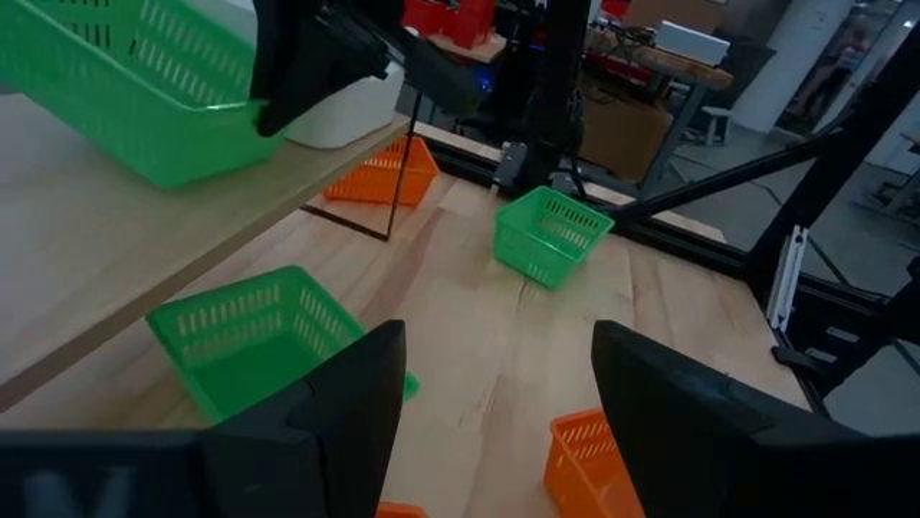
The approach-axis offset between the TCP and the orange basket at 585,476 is 133 mm.
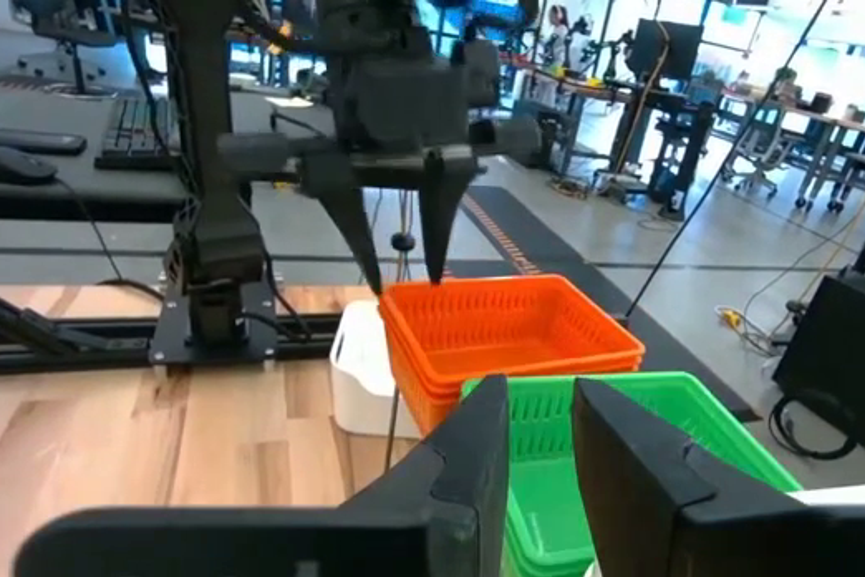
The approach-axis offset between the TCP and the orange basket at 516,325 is 301 mm.
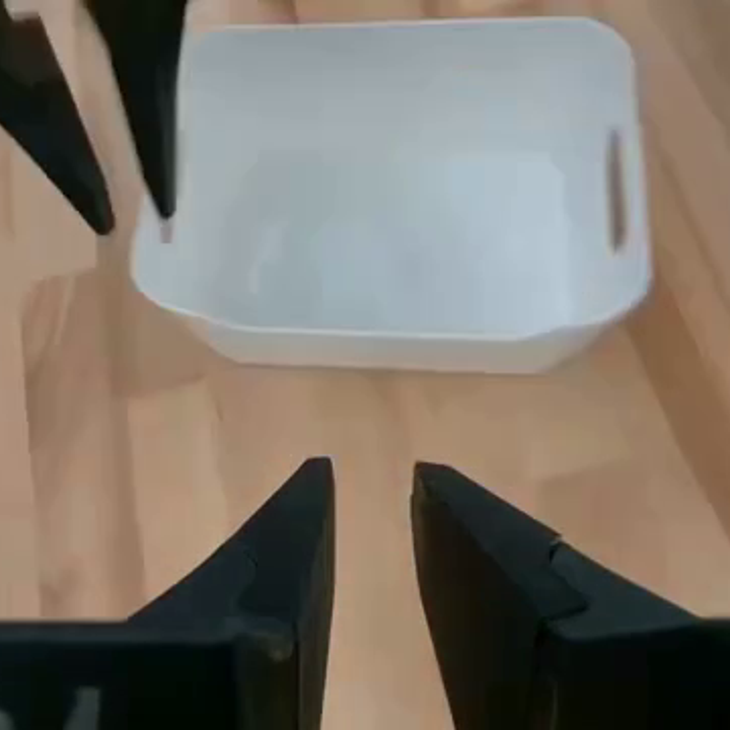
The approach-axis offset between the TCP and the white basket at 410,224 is 250 mm.
